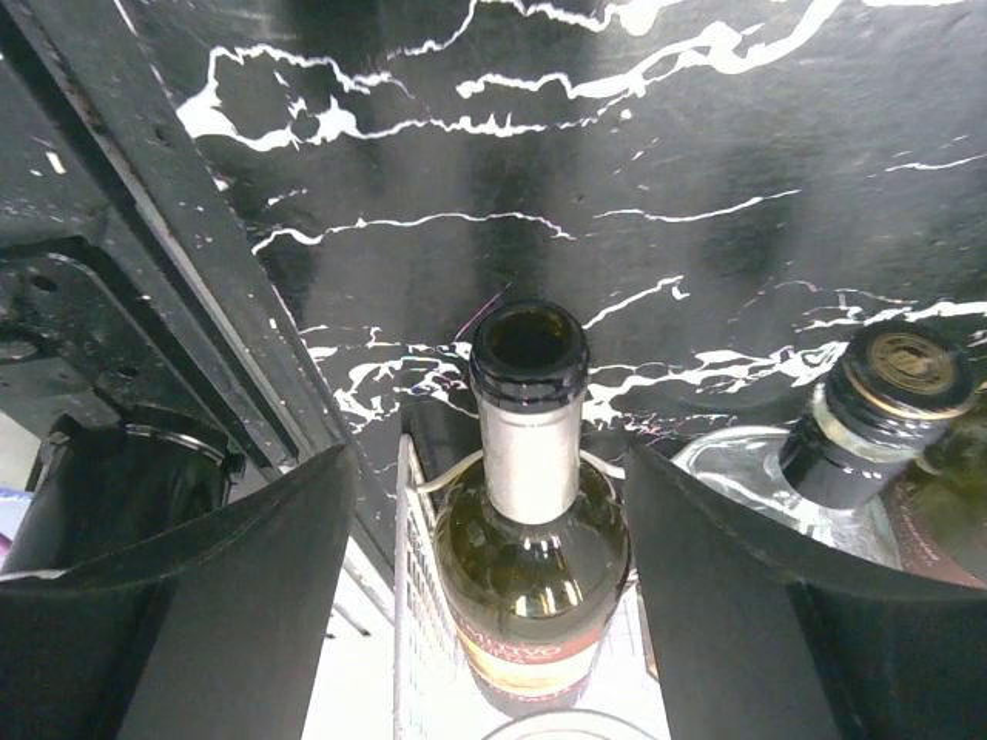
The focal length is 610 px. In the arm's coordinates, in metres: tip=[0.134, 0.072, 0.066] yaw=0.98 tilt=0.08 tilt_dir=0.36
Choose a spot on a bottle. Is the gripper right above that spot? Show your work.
Bottle: pixel (532, 540)
Where the gripper would land: (486, 429)
Error right in the picture ~ 0.014 m
Error up in the picture ~ -0.053 m
Picture right, in the arm's axes = (cos(yaw), sin(yaw)) = (cos(0.98), sin(0.98)) = (0.557, 0.830)
Picture up, in the arm's axes = (-sin(yaw), cos(yaw)) = (-0.830, 0.557)
Move = error right * picture right + error up * picture up = 0.014 * (0.557, 0.830) + (-0.053) * (-0.830, 0.557) = (0.052, -0.018) m
Target = tip + move = (0.134, 0.072) + (0.052, -0.018) = (0.186, 0.054) m
Distance to move = sqrt(0.052**2 + (-0.018)**2) = 0.055 m
Lined up (within 0.02 m)? 0.055 >= 0.02, so no
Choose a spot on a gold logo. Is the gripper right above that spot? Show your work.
Gold logo: pixel (916, 366)
Where the gripper would land: (486, 429)
Error right in the picture ~ 0.103 m
Error up in the picture ~ 0.019 m
Picture right, in the arm's axes = (cos(yaw), sin(yaw)) = (cos(0.98), sin(0.98)) = (0.557, 0.830)
Picture up, in the arm's axes = (-sin(yaw), cos(yaw)) = (-0.830, 0.557)
Move = error right * picture right + error up * picture up = 0.103 * (0.557, 0.830) + 0.019 * (-0.830, 0.557) = (0.042, 0.096) m
Target = tip + move = (0.134, 0.072) + (0.042, 0.096) = (0.176, 0.168) m
Distance to move = sqrt(0.042**2 + 0.096**2) = 0.105 m
Lined up (within 0.02 m)? 0.105 >= 0.02, so no
